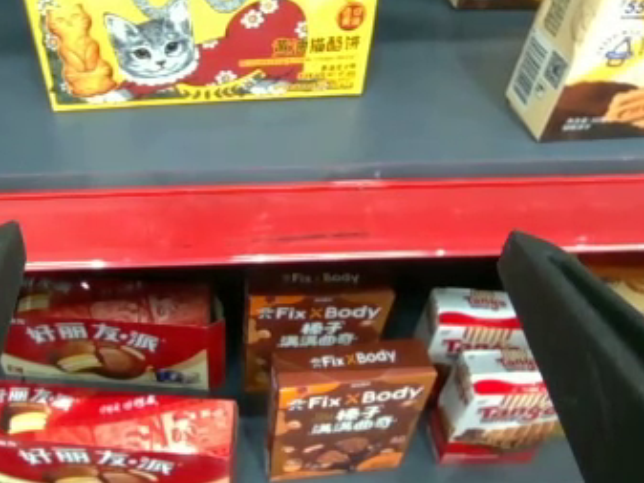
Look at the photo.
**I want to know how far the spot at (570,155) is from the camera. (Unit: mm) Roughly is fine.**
About 372 mm

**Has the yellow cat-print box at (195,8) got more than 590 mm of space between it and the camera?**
No

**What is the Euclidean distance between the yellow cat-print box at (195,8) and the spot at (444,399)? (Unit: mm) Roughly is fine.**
About 557 mm

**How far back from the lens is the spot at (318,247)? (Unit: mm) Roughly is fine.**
About 349 mm

